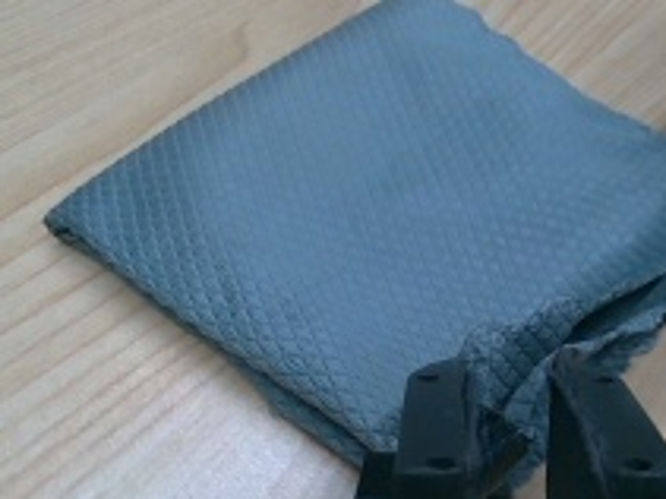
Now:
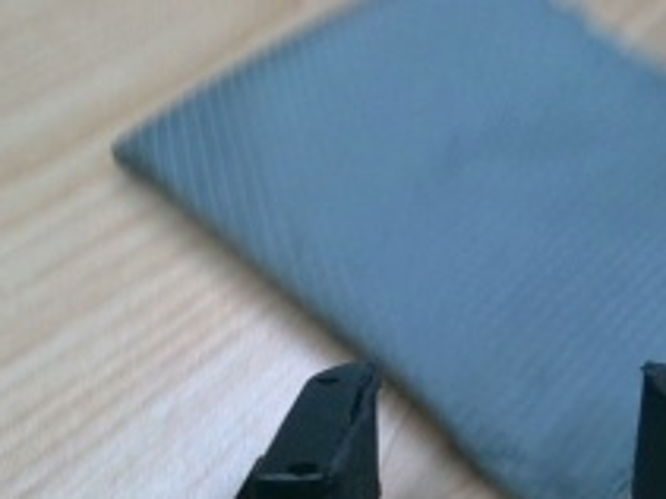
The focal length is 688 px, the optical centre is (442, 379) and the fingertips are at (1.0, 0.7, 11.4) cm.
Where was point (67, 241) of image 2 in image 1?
out of view
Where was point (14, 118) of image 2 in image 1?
out of view
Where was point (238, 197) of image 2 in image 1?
[170, 256]
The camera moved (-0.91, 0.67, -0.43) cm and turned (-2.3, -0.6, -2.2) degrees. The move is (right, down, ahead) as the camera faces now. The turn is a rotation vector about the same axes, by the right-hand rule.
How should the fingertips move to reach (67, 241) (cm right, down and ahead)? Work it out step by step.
Same point in image 1: out of view, so can't triangulate
Depth ≈ 14.1 cm
Right of the camera = (x − centre x) × depth ÷ focal length = (67 − 442) × 14.1 ÷ 688 = -7.7 cm
Down from the camera = (y − centre y) × depth ÷ focal length = (241 − 379) × 14.1 ÷ 688 = -2.8 cm
Offset = (right, down, depth) − fingertips = (-7.7, -2.8, 14.1) − (1.0, 0.7, 11.4) = (-8.7, -3.5, 2.7) cm
Would closing now pinch that exact spot? no
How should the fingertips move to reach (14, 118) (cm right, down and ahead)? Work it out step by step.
Same point in image 1: out of view, so can't triangulate
Depth ≈ 15.8 cm
Right of the camera ≈ -10.0 cm
Down from the camera ≈ -6.1 cm
Offset = (right, down, depth) − fingertips = (-10.0, -6.1, 15.8) − (1.0, 0.7, 11.4) = (-11.0, -6.8, 4.4) cm
Would closing now pinch that exact spot? no
